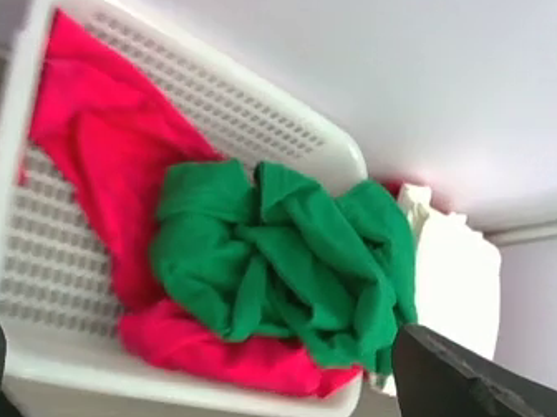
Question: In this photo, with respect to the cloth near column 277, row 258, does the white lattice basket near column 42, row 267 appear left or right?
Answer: left

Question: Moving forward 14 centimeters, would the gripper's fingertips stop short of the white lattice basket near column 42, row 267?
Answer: yes

